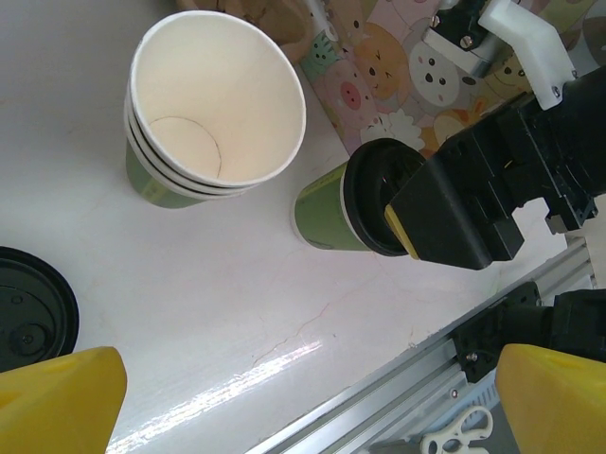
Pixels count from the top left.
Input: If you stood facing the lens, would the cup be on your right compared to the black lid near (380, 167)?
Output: yes
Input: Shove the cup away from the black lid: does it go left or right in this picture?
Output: left
